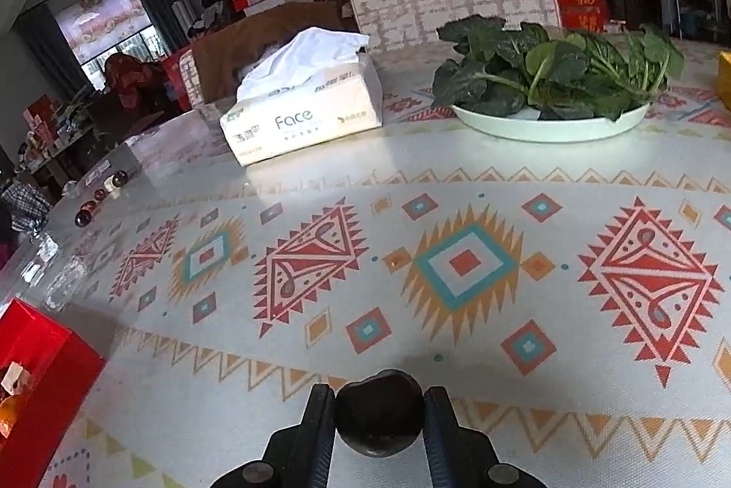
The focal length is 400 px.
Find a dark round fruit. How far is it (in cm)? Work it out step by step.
Location: (378, 412)
Edges: (379, 373), (379, 457)
Size in the image = 457 - 373 = 84 px
Actual size ~ 2.6 cm
Depth = focal length * actual size / size in the image = 400 * 2.6 / 84 = 12.4 cm
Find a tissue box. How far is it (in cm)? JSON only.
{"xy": [339, 104], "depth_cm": 30.2}
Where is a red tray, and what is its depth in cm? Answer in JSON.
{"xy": [57, 403], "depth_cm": 19.1}
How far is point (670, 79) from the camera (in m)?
0.261
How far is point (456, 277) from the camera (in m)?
0.184
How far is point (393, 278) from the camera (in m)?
0.196
